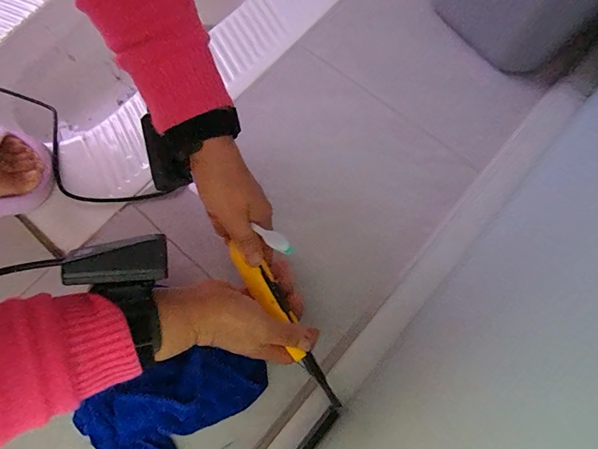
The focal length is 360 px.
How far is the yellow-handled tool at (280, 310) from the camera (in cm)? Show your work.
Opposite edges: (229, 243), (339, 407)
True size across the line of sight ~ 18.5 cm
Apparent size = sqrt((339 - 229)**2 + (407 - 243)**2) = 197 px
Depth = focal length * true size / apparent size = 360 * 18.5 / 197 = 33.8 cm
